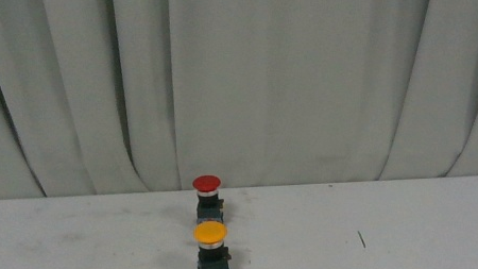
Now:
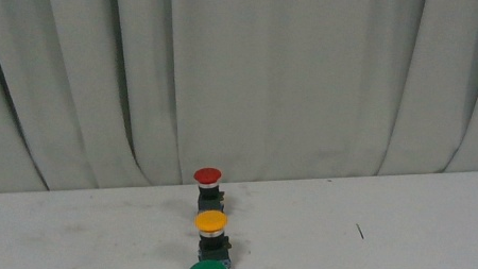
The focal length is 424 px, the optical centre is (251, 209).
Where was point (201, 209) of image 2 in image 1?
[200, 219]
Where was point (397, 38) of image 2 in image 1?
[400, 42]
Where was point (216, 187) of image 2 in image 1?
[215, 195]
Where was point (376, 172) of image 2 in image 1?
[378, 177]
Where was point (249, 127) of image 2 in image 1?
[248, 132]
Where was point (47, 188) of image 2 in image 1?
[44, 195]
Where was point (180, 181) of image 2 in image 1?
[179, 187]
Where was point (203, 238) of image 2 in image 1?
[202, 250]
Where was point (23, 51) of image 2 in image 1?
[18, 57]
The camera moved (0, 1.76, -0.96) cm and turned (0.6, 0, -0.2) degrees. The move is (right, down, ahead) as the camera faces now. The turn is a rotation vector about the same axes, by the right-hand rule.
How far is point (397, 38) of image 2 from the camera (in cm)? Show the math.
Same point in image 1: (400, 42)
Lens distortion: small
With the camera's turn undone = (400, 42) rotated by (-0.6, 0, 0.2) degrees = (400, 48)
Parallax in y = 48 - 38 = 10 px
Pixels from centre = 48 - 209 = -161 px
Depth = (focal length · move down - pixels from centre · move ahead) / parallax = (424 · 1.76 - (-161) · (-0.96)) / 10 = (746.24 - 154.56) / 10 = 591.68 / 10 = 59.2 cm
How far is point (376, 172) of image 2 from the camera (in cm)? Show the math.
Same point in image 1: (378, 177)
Lens distortion: small
With the camera's turn undone = (378, 177) rotated by (-0.6, 0, 0.2) degrees = (378, 182)
Parallax in y = 182 - 172 = 10 px
Pixels from centre = 182 - 209 = -27 px
Depth = (focal length · move down - pixels from centre · move ahead) / parallax = (424 · 1.76 - (-27) · (-0.96)) / 10 = (746.24 - 25.92) / 10 = 720.32 / 10 = 72.0 cm
